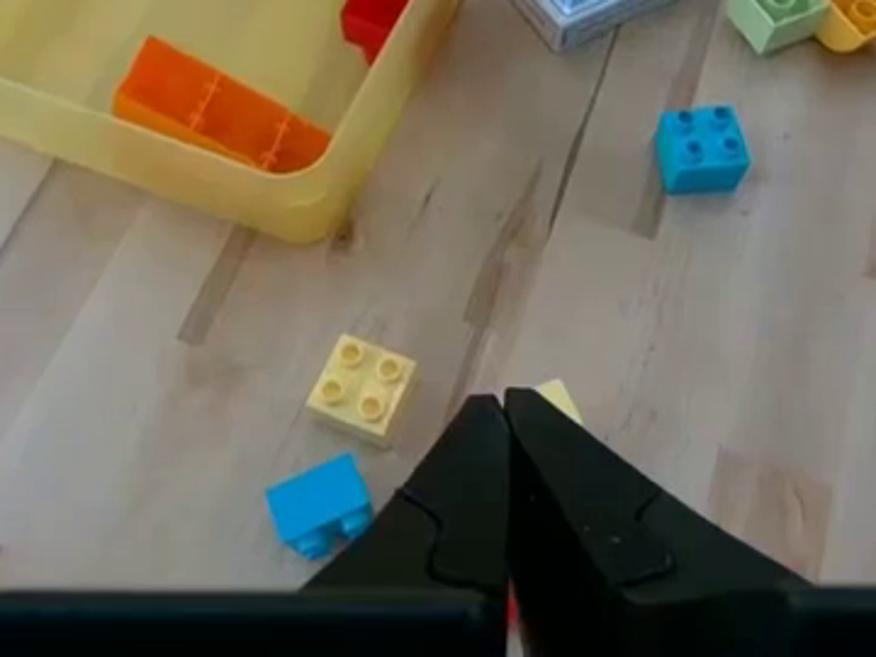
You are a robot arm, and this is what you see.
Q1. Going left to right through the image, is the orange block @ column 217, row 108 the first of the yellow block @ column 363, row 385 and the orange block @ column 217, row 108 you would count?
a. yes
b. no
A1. a. yes

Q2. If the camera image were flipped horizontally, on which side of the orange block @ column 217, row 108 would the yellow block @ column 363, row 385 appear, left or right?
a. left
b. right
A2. a. left

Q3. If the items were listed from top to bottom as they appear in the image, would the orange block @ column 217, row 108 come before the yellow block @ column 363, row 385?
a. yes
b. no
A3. a. yes

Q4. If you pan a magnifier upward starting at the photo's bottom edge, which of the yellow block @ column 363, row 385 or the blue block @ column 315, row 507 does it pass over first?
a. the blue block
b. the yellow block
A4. a. the blue block

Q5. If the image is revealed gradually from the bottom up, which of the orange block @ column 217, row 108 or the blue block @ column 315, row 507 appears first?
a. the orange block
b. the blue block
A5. b. the blue block

